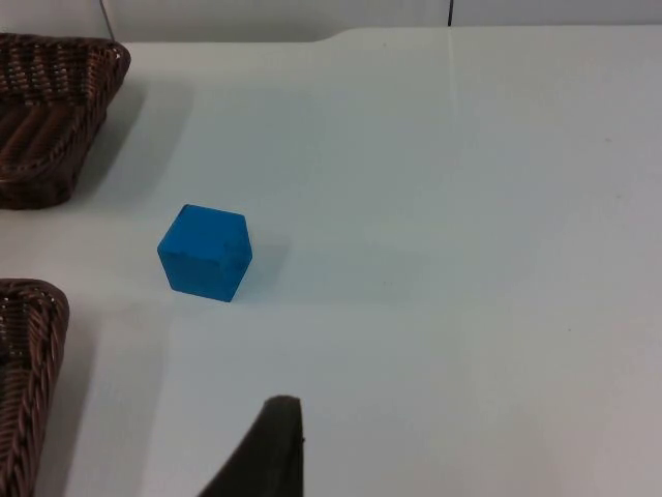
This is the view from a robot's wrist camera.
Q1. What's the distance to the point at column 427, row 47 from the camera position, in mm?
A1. 696

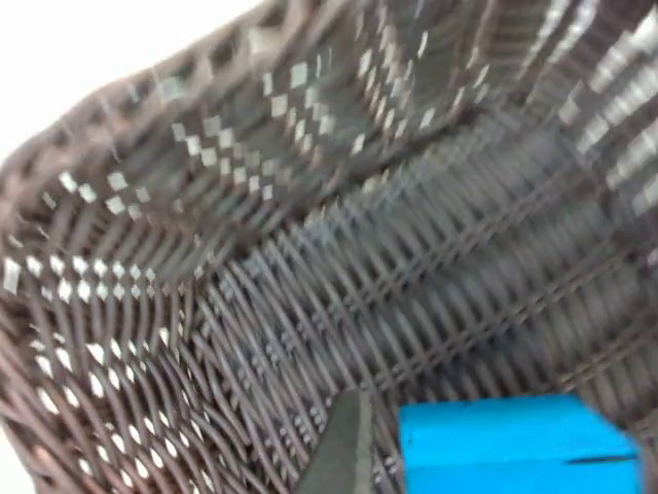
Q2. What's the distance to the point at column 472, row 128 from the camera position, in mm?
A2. 181

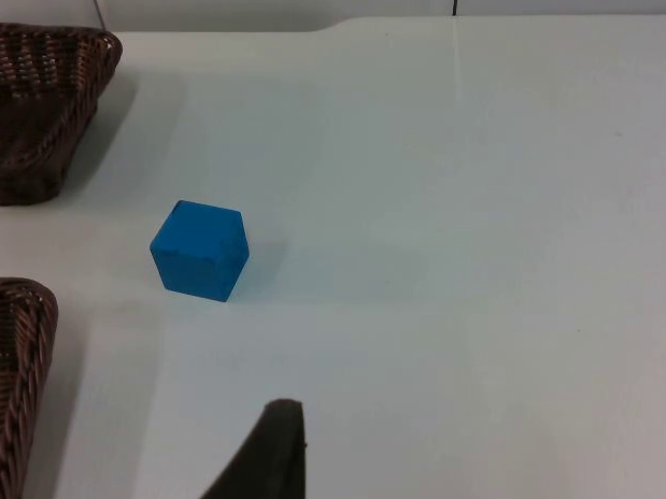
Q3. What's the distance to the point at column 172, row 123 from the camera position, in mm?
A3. 622

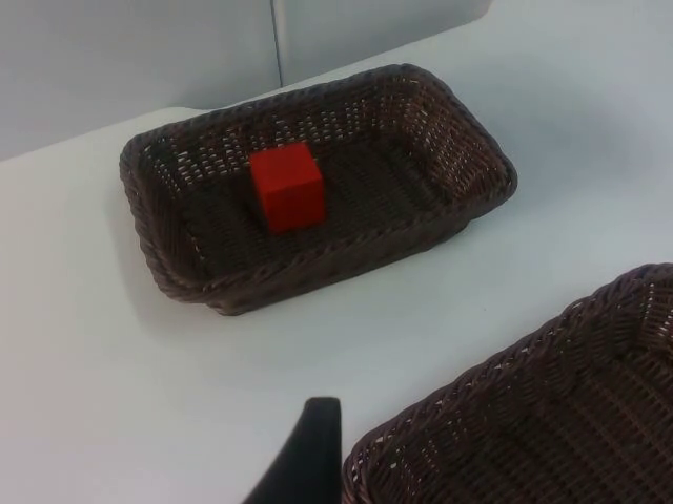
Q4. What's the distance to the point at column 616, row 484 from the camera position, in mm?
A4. 418

